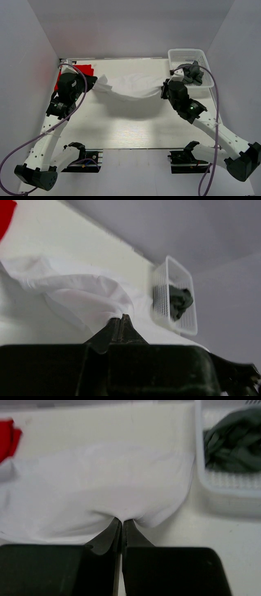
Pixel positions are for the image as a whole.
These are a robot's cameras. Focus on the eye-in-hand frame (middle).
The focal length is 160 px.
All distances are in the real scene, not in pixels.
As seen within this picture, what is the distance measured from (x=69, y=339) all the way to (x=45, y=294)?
13.7 cm

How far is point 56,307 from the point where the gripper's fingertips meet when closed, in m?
0.328

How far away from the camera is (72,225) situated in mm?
531

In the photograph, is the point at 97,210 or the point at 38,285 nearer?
the point at 38,285

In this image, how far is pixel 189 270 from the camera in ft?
3.073

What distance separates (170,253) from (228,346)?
0.520 metres

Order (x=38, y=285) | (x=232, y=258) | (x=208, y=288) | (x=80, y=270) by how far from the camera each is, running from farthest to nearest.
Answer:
(x=208, y=288) → (x=232, y=258) → (x=80, y=270) → (x=38, y=285)

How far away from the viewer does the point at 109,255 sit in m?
0.623

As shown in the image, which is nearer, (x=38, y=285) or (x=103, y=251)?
(x=38, y=285)

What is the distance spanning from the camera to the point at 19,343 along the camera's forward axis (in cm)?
36.2

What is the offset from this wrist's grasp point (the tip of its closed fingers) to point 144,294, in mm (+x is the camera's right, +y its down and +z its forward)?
(81, -38, 573)

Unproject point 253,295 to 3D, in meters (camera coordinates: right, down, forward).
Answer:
(0.581, -0.019, 0.729)

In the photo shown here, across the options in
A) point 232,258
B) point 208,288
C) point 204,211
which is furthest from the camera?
point 208,288

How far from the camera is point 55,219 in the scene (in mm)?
491

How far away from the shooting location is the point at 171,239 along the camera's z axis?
2.320 feet

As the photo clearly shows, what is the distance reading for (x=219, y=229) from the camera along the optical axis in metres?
0.643

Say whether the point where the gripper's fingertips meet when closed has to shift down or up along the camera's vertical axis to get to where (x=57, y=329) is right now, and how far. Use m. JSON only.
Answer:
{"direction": "down", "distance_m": 0.064}

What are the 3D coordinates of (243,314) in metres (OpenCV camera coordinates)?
(0.540, 0.069, 0.736)

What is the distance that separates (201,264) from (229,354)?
471mm

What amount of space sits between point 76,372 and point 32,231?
51.3cm

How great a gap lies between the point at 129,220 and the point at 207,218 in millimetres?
291

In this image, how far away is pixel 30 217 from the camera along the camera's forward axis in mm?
438

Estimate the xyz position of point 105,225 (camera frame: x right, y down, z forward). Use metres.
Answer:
(-0.090, -0.298, 0.639)

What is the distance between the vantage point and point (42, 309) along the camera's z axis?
411mm

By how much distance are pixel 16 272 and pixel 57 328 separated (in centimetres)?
16.9

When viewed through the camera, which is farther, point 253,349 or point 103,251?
point 253,349

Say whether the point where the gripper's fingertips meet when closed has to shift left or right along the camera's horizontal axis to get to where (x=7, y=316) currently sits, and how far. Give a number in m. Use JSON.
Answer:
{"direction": "left", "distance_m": 0.265}
